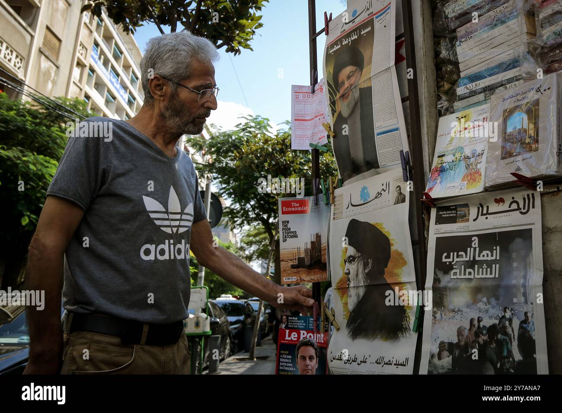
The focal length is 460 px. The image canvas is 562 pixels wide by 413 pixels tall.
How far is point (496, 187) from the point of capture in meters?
2.71

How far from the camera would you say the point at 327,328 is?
4047 millimetres

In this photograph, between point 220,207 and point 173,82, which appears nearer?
point 173,82

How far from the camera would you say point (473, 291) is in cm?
280

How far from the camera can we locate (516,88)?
278 cm

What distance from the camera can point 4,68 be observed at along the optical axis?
1570 centimetres

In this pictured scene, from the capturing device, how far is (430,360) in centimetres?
294

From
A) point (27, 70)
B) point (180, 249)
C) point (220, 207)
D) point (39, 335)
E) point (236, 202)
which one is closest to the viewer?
point (39, 335)

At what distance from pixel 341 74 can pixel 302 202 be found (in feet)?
4.08

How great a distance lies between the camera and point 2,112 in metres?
12.4

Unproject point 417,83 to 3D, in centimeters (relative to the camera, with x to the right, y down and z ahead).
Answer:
(103, -93, 344)

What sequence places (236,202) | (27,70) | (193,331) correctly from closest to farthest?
(193,331), (236,202), (27,70)

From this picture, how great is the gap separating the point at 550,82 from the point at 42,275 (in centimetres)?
269

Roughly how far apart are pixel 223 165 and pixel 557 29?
37.9 ft

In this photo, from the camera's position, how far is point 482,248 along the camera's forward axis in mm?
2795

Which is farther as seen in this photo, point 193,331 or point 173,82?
point 193,331

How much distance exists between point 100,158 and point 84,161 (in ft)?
0.21

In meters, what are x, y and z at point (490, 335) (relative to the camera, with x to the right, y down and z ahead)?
(1.21, 0.75, 2.66)

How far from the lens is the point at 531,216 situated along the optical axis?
102 inches

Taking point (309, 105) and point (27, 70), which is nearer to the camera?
point (309, 105)

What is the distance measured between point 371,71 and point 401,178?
3.24ft

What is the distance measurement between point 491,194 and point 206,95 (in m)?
1.86
